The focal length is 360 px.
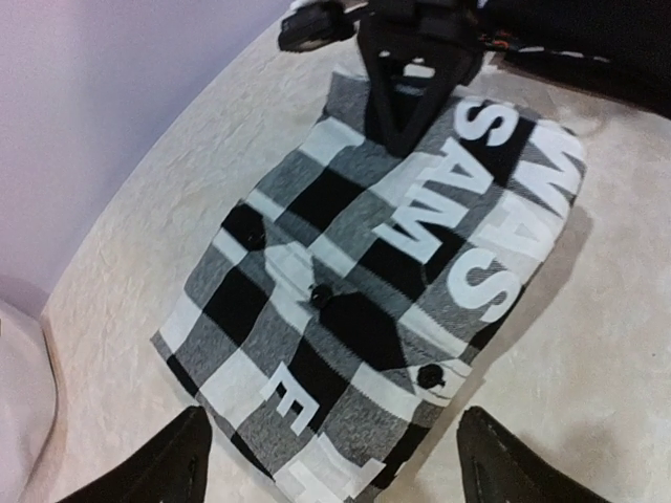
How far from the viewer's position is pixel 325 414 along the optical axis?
0.163 m

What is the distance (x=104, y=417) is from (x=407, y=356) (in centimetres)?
31.9

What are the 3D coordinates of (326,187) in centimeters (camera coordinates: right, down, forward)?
(-0.4, -3.6, 21.7)

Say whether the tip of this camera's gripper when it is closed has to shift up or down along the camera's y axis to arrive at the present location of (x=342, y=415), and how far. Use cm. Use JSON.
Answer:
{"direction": "down", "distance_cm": 2.9}

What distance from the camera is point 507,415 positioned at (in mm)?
162

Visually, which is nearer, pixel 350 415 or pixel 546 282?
pixel 350 415

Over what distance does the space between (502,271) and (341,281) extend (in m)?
0.081

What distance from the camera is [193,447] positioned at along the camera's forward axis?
3.08 inches

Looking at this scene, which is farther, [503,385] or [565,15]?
[565,15]

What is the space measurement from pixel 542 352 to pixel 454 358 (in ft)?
0.227

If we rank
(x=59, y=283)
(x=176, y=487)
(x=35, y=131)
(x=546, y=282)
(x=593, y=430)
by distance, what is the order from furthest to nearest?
(x=59, y=283) > (x=35, y=131) > (x=546, y=282) > (x=593, y=430) > (x=176, y=487)

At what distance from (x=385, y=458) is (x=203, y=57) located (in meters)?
0.631

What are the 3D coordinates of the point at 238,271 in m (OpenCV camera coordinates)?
(-0.060, 0.016, 0.219)

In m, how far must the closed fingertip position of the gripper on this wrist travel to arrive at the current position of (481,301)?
0.089

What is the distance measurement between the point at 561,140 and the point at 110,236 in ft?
1.694

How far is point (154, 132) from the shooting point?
0.528 metres

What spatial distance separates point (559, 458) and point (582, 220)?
14.5 cm

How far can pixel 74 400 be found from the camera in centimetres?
31.2

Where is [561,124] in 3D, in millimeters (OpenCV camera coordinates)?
(180, -96, 232)

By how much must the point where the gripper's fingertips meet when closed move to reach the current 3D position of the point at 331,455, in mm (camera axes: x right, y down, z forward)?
(-1, 49, 61)

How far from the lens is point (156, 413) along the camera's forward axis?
10.16 inches

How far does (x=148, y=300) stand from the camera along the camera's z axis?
33.1 centimetres

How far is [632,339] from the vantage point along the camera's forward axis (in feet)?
0.483

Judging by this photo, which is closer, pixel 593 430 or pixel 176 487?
pixel 176 487

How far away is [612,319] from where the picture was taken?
0.158 meters

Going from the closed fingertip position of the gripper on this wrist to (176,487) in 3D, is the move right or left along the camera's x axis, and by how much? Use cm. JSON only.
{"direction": "left", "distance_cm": 4.0}

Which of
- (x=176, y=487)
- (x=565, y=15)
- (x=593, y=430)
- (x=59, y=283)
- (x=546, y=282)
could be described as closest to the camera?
(x=176, y=487)
